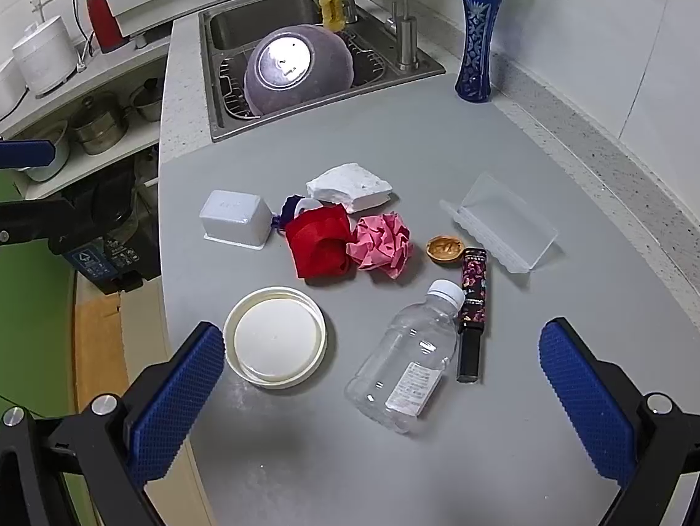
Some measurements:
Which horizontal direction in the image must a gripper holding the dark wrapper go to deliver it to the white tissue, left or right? left
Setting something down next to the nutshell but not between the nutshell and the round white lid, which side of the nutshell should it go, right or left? right
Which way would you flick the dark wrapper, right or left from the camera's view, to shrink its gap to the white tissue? left
